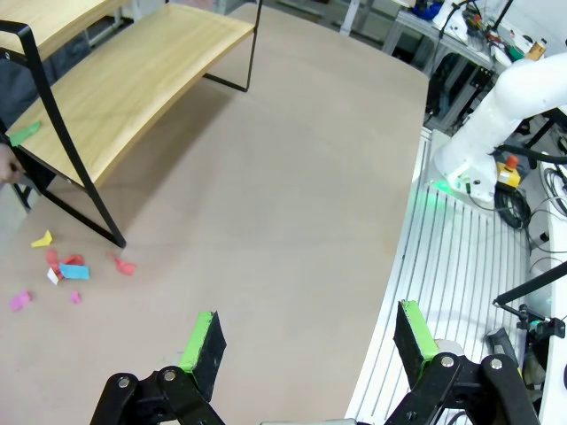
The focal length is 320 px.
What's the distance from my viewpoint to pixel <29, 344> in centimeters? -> Around 33.8 centimeters
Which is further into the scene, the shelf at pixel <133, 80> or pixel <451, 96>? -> Pixel <451, 96>
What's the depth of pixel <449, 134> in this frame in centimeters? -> Around 216.7 centimeters
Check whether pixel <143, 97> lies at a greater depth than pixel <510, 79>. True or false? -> False
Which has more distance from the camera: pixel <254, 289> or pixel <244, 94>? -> Pixel <244, 94>
